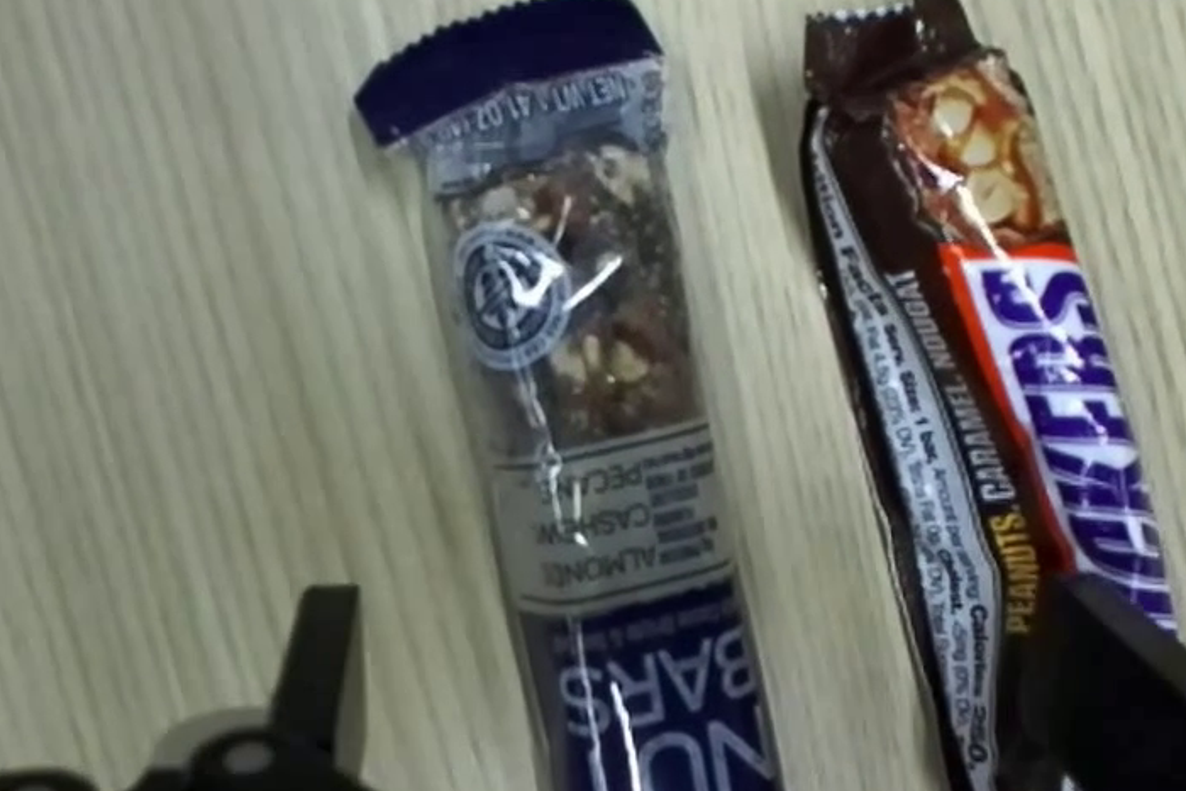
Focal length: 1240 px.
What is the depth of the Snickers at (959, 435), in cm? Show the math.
Physical span ~ 3.7 cm
Edges: (868, 458), (1119, 395)
Span in pixels = sqrt((1119 - 868)**2 + (458 - 395)**2) = 259 px
Depth = focal length * physical span / span in pixels = 1240 * 3.7 / 259 = 17.7 cm
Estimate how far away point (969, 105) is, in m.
0.174
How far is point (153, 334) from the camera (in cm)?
18.7
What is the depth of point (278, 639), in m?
0.192
